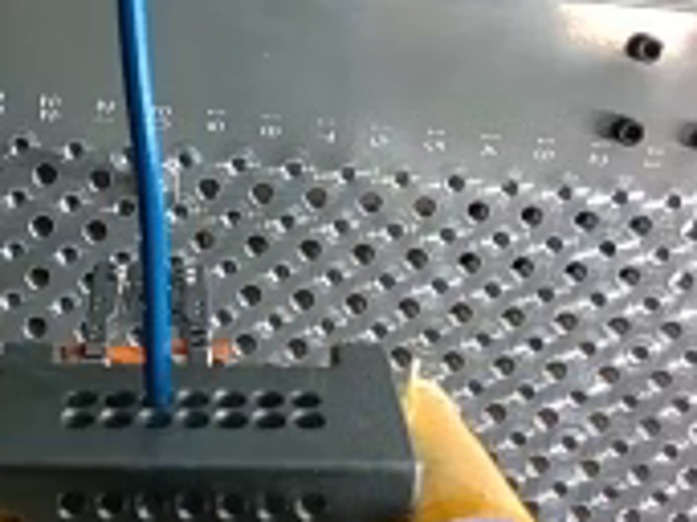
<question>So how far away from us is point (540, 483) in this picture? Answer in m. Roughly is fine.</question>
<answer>0.50 meters</answer>
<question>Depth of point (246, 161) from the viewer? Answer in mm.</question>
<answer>444 millimeters</answer>
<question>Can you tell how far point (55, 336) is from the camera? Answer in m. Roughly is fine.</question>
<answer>0.45 meters</answer>
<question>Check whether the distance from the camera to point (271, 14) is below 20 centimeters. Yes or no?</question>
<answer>no</answer>
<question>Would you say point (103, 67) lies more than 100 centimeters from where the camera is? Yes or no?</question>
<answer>no</answer>
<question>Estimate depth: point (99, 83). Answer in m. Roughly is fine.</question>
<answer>0.43 meters</answer>
